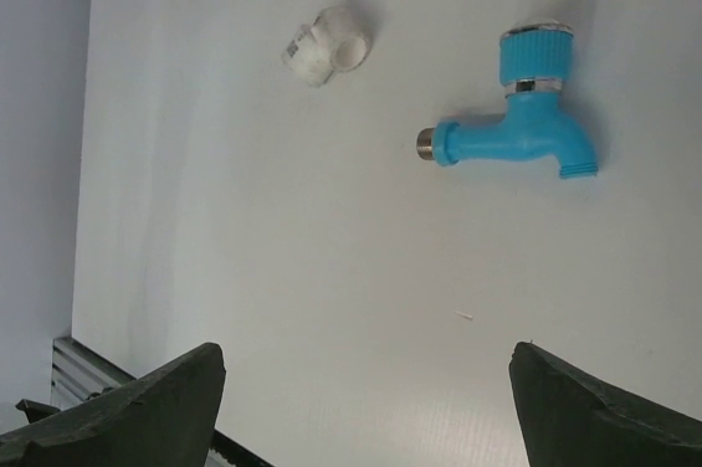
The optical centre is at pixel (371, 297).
To reach the white fitting, what x, y, z offset in cm should be added to the fingertip position? Axes are the camera's: x right, y forward, z up.
(-3.2, 20.1, 19.7)
If the gripper's fingertips are the origin and the axes are the camera's (x right, y forward, z up), what are the faucet's coordinates in cm?
(9.0, 11.2, 10.7)
